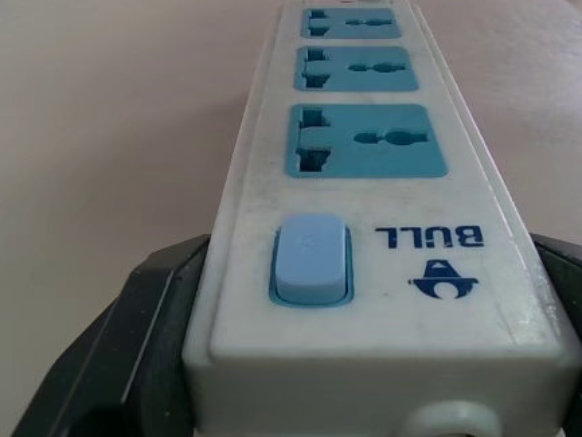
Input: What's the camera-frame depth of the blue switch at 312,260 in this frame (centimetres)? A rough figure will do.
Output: 8
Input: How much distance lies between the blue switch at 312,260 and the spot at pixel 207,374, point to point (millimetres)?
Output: 23
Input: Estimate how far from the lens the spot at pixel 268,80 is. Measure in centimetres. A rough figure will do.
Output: 15
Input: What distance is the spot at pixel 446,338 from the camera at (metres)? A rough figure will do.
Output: 0.07
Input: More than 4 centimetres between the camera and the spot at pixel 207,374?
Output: yes
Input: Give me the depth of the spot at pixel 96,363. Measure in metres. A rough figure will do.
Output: 0.06
